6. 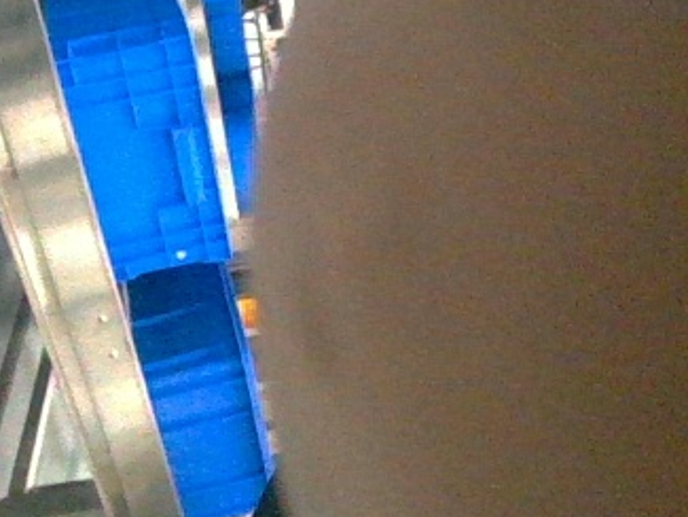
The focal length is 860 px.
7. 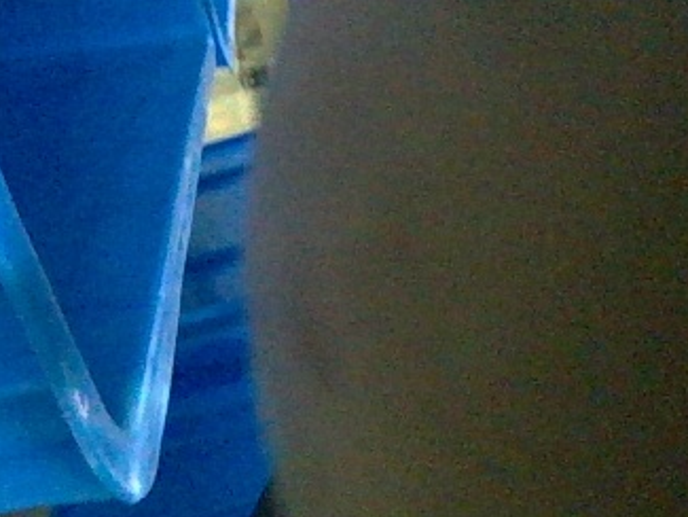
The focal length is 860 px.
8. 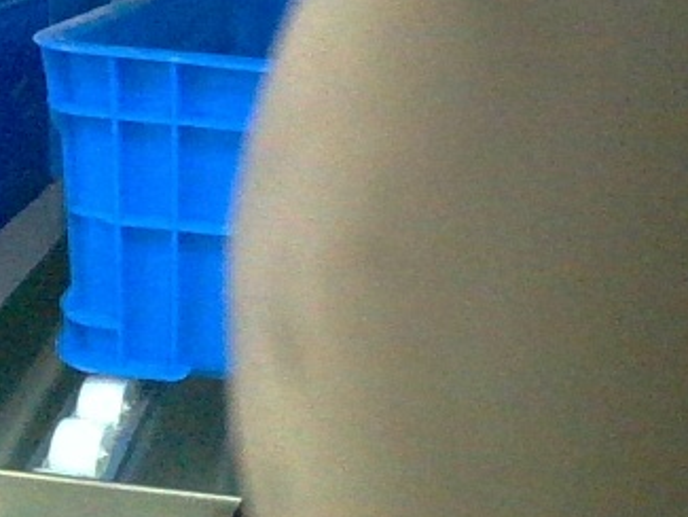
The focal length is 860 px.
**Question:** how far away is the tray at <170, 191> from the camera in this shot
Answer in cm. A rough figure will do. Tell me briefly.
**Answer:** Approximately 38 centimetres.

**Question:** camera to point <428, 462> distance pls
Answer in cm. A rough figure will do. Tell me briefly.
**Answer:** Roughly 5 centimetres.

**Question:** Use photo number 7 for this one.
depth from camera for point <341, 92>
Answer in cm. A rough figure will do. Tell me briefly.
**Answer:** That's 7 centimetres.

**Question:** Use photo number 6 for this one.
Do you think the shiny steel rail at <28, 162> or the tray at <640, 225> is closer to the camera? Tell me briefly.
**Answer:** the tray

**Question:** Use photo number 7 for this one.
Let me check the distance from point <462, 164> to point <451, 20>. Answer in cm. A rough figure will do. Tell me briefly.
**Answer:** My estimate is 1 centimetre.

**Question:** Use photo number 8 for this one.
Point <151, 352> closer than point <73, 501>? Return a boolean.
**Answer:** false

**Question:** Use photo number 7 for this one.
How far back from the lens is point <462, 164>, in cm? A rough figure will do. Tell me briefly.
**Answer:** It's about 6 centimetres away.

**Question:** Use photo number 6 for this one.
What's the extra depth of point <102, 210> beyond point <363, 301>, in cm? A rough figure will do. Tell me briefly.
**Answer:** 91 centimetres.

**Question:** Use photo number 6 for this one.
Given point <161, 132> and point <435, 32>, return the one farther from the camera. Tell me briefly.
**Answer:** Point <161, 132> is further.

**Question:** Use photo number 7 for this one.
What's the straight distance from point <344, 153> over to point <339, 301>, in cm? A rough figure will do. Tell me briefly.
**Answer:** It comes to 1 centimetre.

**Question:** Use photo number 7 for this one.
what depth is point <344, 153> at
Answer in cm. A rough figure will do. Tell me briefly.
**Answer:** It's 6 centimetres away.

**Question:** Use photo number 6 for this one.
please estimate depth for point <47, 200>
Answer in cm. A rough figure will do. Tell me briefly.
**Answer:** Around 87 centimetres.

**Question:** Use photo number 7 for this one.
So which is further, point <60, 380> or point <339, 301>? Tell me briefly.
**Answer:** Point <60, 380>, I'd say.

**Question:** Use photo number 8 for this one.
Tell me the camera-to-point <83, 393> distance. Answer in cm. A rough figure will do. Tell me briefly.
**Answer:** 42 centimetres.

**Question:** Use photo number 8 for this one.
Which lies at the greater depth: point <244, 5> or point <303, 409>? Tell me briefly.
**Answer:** Point <244, 5> sits farther back.

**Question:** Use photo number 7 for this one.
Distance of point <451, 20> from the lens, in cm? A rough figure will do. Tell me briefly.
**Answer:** Somewhere near 6 centimetres.

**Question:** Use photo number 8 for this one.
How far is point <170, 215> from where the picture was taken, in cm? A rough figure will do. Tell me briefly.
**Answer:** Maybe 38 centimetres.

